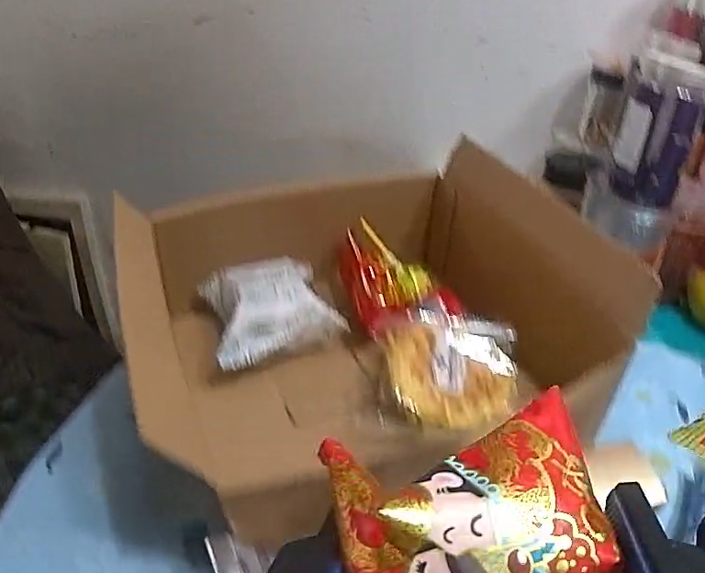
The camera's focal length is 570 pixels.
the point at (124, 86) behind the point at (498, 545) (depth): 63 centimetres
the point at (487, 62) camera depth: 56 centimetres
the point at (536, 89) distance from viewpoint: 56 centimetres
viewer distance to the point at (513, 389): 33 centimetres
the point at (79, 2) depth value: 66 centimetres
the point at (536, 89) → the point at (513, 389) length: 37 centimetres
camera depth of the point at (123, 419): 33 centimetres
